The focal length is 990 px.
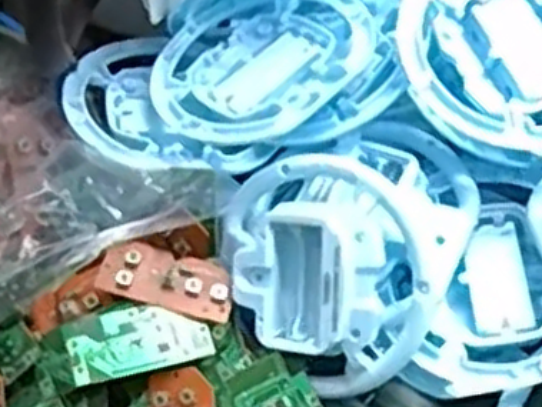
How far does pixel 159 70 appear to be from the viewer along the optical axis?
18.74 inches

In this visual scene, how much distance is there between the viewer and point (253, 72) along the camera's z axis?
0.472 m

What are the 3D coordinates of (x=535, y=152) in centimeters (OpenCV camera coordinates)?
(11.4, -2.2, 43.3)

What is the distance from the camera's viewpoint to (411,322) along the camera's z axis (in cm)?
41.4

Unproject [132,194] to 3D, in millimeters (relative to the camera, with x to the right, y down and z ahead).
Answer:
(-58, -3, 410)

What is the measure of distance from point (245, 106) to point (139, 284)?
0.095 m

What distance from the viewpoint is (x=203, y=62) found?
48.2cm

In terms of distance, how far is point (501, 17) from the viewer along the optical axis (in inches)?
17.95

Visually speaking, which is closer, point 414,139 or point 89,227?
point 89,227

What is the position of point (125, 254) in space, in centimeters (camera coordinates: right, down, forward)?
(-6.5, 2.3, 43.7)

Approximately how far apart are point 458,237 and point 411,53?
0.083m

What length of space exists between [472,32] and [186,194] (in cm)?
15.2

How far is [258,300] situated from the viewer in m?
0.430

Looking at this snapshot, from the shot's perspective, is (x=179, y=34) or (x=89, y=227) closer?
(x=89, y=227)

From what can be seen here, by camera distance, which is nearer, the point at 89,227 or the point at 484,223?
the point at 89,227

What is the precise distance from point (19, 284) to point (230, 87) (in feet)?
0.438

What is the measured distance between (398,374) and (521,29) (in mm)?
165

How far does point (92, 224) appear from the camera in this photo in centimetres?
39.0

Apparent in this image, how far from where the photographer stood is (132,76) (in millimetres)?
490

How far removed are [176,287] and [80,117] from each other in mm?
93

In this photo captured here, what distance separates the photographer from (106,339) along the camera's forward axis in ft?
1.373
